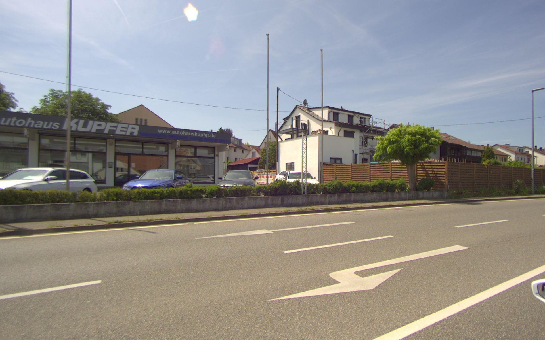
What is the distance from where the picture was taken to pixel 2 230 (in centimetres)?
632

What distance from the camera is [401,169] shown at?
63.4 ft

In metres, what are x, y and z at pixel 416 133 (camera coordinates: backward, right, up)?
(-15.73, 7.96, 2.06)

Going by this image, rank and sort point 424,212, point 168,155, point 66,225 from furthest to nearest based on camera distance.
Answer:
point 168,155
point 424,212
point 66,225

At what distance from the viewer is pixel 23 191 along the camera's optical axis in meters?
7.85

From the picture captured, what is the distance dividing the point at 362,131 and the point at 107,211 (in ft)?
109

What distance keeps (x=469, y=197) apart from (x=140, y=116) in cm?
5035

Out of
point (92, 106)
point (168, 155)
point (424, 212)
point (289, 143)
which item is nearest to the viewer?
point (424, 212)

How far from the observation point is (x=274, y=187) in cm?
1191

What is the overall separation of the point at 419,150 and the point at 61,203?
16868 millimetres

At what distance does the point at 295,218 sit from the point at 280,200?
9.38 feet

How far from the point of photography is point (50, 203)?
787 cm

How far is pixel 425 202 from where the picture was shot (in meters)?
13.8

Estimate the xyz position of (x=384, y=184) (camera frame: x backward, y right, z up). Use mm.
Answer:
(-14986, 5870, -651)

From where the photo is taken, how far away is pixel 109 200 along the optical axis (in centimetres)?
857

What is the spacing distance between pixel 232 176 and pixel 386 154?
9889 millimetres

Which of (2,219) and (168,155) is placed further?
(168,155)

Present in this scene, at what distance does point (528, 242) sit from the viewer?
6222 millimetres

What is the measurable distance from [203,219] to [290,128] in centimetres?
2774

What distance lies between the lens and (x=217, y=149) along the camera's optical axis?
22.9 m

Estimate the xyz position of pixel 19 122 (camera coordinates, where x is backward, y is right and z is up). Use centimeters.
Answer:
(-1474, -1345, 252)

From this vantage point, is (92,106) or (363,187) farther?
(92,106)

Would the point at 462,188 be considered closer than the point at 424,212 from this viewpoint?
No
